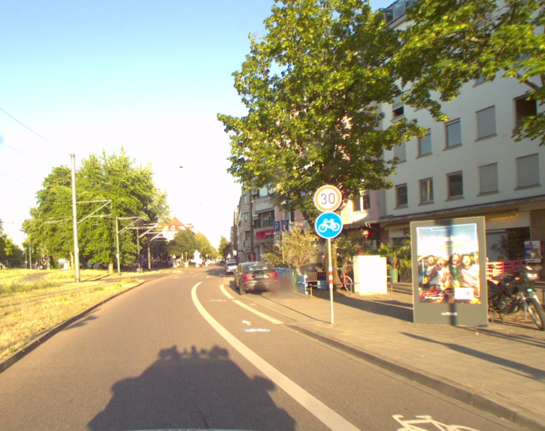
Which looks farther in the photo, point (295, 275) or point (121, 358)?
point (295, 275)

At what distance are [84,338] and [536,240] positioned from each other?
881 inches

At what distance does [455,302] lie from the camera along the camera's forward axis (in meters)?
10.7

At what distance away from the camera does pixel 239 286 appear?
24.5 metres

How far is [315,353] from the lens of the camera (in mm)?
7396

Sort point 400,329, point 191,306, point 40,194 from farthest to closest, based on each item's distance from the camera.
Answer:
point 40,194 > point 191,306 > point 400,329

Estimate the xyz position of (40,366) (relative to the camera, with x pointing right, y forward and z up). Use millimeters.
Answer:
(-3468, 5836, -2221)

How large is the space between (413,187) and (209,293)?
52.5 feet

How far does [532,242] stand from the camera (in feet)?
79.2

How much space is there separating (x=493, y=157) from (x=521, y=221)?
3637 mm

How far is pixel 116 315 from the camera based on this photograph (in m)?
12.2

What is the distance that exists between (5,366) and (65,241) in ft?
203

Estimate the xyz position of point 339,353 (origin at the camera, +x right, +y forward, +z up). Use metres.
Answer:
(1.06, 7.55, -2.28)

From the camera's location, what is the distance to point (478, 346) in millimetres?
7779

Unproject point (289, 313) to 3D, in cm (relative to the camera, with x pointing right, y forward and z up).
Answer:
(40, 1313, -285)

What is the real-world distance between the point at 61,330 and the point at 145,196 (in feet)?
164

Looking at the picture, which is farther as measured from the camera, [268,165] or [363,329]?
[268,165]

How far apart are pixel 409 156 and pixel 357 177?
1133cm

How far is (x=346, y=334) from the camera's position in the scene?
28.8 ft

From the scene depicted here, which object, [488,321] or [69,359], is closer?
[69,359]

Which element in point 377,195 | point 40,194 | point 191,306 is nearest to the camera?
point 191,306

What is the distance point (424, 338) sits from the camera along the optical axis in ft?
27.8

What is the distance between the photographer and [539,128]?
11337 mm
